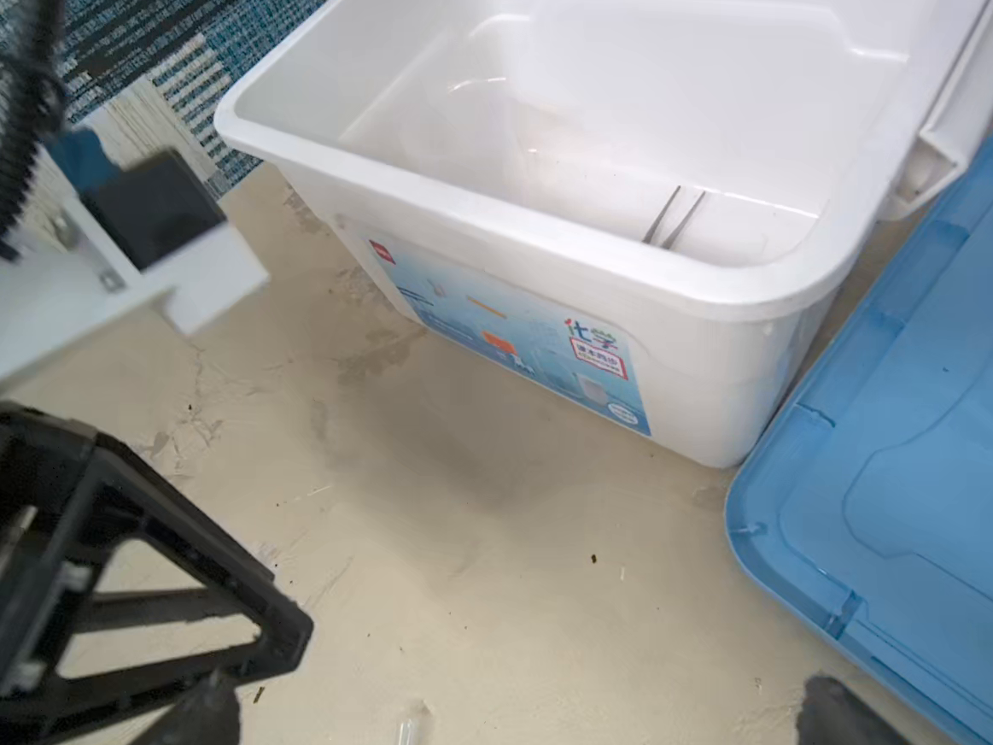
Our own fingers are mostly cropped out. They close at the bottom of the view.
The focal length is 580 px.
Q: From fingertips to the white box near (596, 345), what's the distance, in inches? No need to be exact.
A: 7
